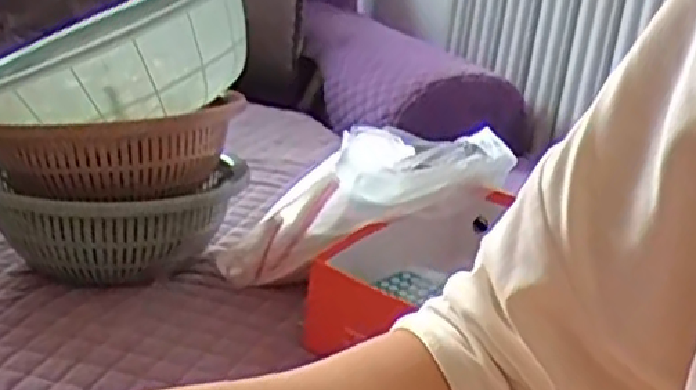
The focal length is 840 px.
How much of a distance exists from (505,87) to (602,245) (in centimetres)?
144.6

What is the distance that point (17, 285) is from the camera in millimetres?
848

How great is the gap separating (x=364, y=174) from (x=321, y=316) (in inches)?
5.77

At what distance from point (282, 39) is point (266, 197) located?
0.907m

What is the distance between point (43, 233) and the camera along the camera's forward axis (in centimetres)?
82.8

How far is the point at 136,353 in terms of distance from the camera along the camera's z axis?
0.742 meters

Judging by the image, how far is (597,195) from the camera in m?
0.289

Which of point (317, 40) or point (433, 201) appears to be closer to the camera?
point (433, 201)

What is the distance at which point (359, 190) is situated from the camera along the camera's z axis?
0.838 meters

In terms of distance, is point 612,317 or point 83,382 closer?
point 612,317

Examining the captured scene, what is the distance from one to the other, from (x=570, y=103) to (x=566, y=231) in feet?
4.763

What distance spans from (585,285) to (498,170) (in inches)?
27.23

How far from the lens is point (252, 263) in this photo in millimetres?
881

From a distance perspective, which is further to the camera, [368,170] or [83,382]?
[368,170]

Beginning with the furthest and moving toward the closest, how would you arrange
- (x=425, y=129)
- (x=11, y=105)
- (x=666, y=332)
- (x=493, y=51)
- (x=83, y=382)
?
(x=493, y=51)
(x=425, y=129)
(x=11, y=105)
(x=83, y=382)
(x=666, y=332)

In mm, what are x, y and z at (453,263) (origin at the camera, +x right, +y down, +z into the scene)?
(133, 86, 1055)

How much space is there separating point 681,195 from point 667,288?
3.6 centimetres

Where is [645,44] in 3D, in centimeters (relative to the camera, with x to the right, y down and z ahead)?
(10.0, -5.0, 28.0)

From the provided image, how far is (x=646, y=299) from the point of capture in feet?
0.933

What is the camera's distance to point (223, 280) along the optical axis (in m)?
0.910

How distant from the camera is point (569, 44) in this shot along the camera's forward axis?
1.698 metres

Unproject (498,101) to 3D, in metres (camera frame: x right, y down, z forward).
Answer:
(0.299, -0.185, 1.657)

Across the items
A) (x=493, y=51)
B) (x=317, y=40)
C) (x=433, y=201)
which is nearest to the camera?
(x=433, y=201)
